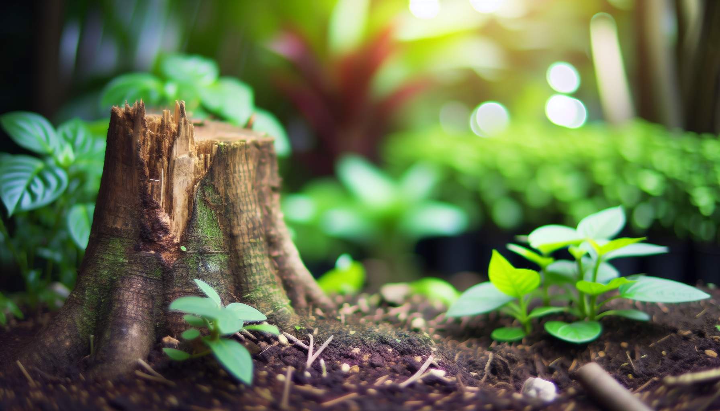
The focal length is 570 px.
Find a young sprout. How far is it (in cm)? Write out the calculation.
Pixel: (219, 330)
Edges: (180, 297), (252, 359)
Size in pixels = √((252 - 180)² + (359 - 297)²) = 95 px
Physical size ≈ 6.4 cm
Depth = focal length × physical size / size in pixels = 570 × 6.4 / 95 = 38.4 cm
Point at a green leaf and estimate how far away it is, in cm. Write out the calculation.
Pixel: (660, 291)
Edges: (620, 288), (709, 295)
Size in pixels = √((709 - 620)² + (295 - 288)²) = 89 px
Physical size ≈ 7.5 cm
Depth = focal length × physical size / size in pixels = 570 × 7.5 / 89 = 48.0 cm
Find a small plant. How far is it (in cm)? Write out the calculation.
Pixel: (570, 280)
Edges: (451, 306), (708, 295)
Size in pixels = √((708 - 451)² + (306 - 295)²) = 257 px
Physical size ≈ 22.8 cm
Depth = focal length × physical size / size in pixels = 570 × 22.8 / 257 = 50.6 cm
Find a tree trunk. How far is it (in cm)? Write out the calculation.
Pixel: (166, 222)
Edges: (54, 369), (270, 138)
Size in pixels = √((270 - 54)² + (369 - 138)²) = 316 px
Physical size ≈ 25.4 cm
Depth = focal length × physical size / size in pixels = 570 × 25.4 / 316 = 45.8 cm
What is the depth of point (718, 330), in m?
0.498
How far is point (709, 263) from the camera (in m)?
0.704
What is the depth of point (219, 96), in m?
0.602
